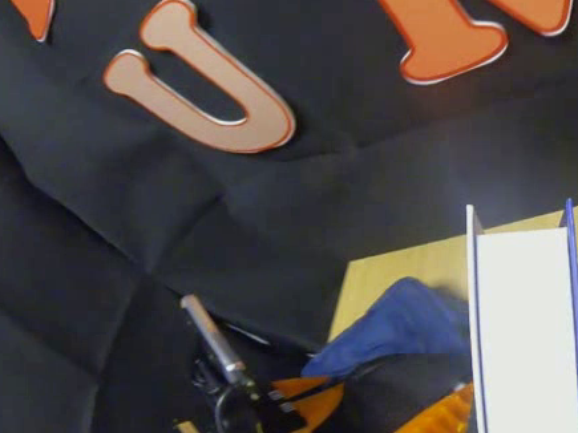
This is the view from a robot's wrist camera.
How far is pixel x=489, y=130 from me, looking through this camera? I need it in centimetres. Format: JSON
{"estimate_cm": 46.3}
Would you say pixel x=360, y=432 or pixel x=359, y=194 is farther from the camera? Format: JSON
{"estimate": "pixel x=359, y=194"}
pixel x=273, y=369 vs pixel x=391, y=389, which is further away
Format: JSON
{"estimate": "pixel x=273, y=369"}
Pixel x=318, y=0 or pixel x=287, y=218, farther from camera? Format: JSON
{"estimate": "pixel x=287, y=218"}
